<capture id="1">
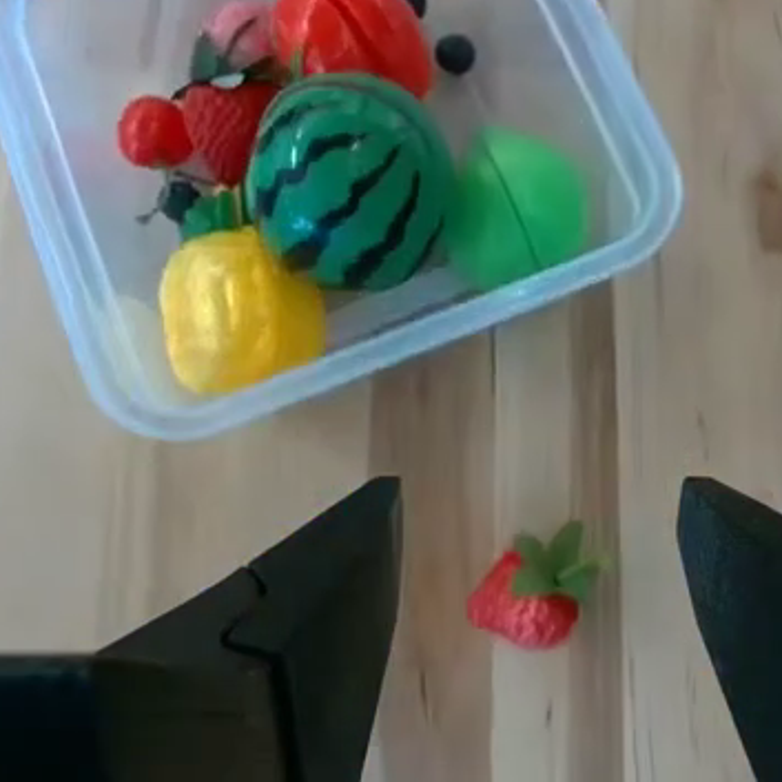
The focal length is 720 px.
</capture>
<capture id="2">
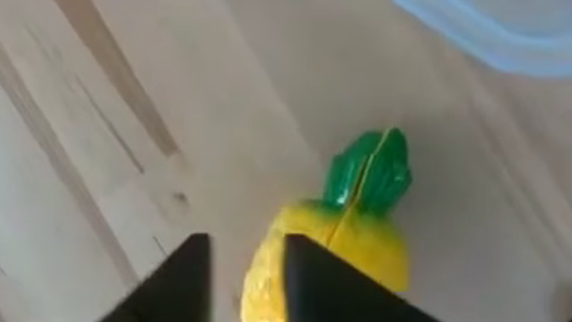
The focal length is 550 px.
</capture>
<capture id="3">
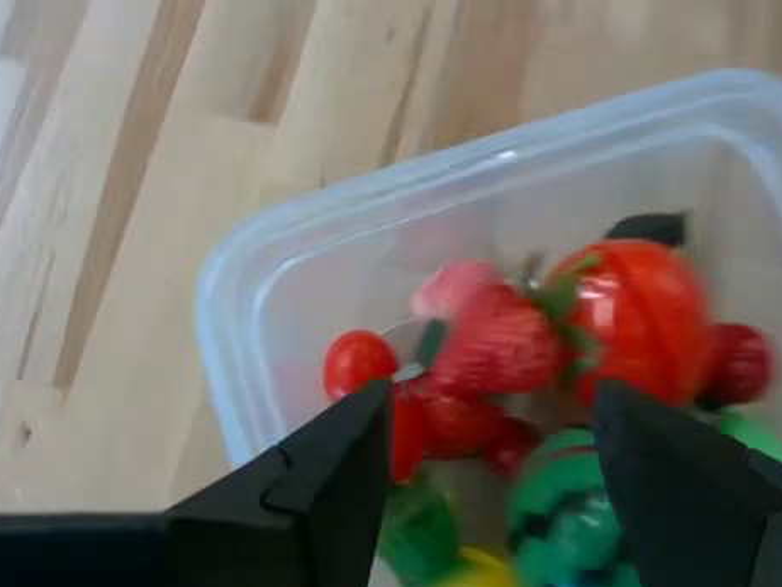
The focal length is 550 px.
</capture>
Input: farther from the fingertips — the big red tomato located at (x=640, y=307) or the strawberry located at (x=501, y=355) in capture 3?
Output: The big red tomato
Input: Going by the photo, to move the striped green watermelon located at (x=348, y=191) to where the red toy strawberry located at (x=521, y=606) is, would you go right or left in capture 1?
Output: Right
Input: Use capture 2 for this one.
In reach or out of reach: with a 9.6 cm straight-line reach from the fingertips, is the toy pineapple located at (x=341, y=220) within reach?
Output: Yes
